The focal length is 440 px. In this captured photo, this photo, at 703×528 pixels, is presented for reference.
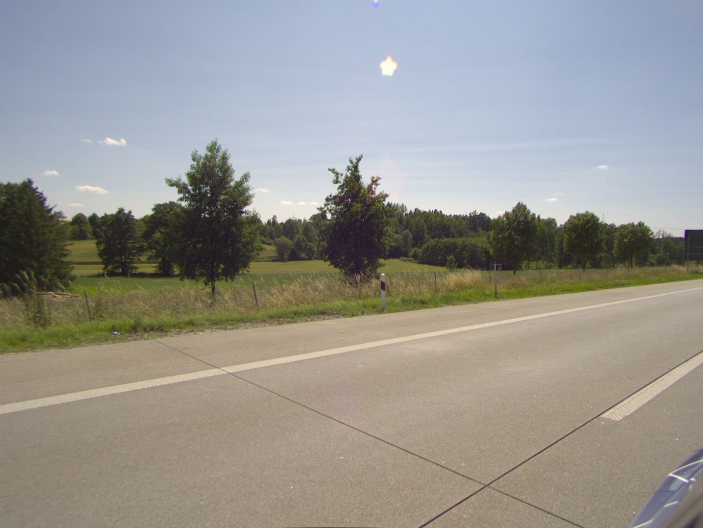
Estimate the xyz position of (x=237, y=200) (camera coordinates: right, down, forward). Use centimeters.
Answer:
(-591, -316, 2229)

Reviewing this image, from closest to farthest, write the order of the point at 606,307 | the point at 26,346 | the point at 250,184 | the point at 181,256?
1. the point at 26,346
2. the point at 606,307
3. the point at 181,256
4. the point at 250,184

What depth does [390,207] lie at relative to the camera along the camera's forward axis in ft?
93.5

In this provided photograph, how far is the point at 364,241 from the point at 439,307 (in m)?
14.4

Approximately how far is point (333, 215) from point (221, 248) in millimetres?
9885

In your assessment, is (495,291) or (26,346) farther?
(495,291)

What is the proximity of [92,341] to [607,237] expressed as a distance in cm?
5651

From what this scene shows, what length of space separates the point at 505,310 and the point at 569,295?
790 centimetres

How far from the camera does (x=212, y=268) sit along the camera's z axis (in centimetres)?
2159

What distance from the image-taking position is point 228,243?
73.8 feet

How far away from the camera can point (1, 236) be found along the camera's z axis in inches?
2337

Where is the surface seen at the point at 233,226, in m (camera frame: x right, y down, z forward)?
(-6.18, -1.88, 22.63)

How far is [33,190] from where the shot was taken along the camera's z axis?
67531 mm

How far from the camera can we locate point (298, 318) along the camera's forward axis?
1161cm

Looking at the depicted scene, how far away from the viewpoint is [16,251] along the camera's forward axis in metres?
52.5

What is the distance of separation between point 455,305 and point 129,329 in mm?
10249

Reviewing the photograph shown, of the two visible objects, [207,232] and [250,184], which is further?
[250,184]

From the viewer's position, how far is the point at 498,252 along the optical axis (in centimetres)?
4413

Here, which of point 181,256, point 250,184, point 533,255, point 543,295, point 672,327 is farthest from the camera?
point 533,255

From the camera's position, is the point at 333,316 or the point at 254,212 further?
the point at 254,212

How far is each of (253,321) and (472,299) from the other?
992 cm

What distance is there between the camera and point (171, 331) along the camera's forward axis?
30.4 ft

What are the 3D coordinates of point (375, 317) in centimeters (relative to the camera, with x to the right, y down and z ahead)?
(61, 131, 1116)
